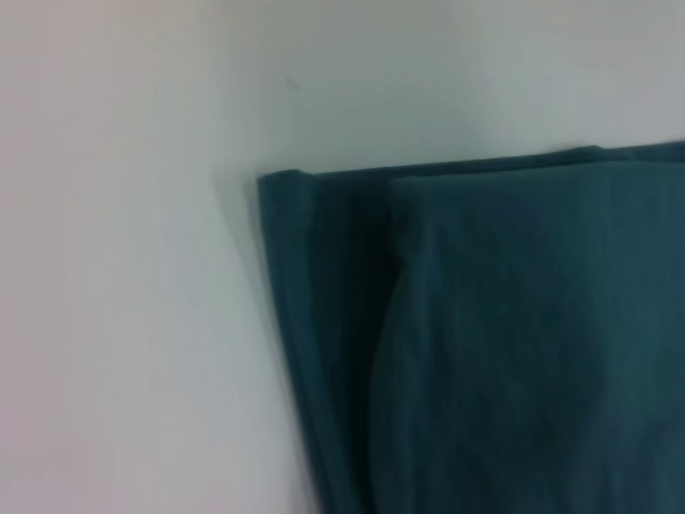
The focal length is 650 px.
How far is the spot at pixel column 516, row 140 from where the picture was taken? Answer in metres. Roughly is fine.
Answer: 0.29 metres
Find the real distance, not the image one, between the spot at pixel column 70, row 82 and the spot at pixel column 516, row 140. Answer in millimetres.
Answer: 185 millimetres
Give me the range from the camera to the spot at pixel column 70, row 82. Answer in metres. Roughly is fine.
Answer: 0.20 metres
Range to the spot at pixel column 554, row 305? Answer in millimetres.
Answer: 243 millimetres
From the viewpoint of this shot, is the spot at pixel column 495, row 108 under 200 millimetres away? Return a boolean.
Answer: false
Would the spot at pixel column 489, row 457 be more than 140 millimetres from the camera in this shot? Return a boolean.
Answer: true
